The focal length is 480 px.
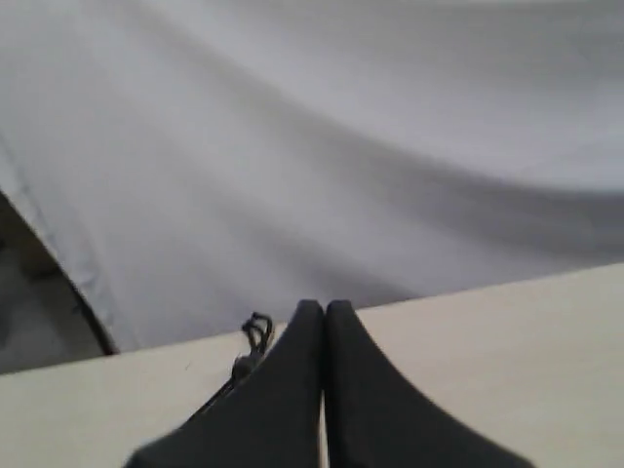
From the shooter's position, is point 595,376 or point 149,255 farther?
point 149,255

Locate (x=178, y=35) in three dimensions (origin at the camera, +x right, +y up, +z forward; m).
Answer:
(-0.241, 0.330, 0.885)

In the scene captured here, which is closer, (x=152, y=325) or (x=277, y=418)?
(x=277, y=418)

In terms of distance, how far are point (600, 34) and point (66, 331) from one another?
301.7cm

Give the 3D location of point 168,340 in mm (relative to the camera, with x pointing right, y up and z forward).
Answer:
(-326, -284, 1101)

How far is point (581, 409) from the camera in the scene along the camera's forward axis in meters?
0.42

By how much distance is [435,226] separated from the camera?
899 millimetres

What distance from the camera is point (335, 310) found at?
111 millimetres

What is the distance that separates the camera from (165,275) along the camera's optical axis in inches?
41.27

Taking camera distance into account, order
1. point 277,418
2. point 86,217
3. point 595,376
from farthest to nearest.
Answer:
point 86,217 > point 595,376 > point 277,418

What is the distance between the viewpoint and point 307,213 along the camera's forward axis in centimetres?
94.9

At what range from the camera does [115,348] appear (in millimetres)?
1135

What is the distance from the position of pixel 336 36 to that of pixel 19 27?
0.60m

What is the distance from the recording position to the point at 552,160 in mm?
795

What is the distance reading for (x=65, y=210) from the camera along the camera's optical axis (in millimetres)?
1027

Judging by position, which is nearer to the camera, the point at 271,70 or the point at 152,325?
the point at 271,70

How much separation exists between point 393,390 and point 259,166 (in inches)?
34.49

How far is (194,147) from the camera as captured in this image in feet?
3.10

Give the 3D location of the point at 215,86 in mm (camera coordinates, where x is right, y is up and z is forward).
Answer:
(-178, 244, 904)

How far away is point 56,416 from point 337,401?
0.75 meters

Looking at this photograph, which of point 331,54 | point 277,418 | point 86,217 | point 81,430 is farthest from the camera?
point 86,217

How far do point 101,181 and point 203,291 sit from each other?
0.31 metres

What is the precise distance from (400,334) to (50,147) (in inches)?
31.31
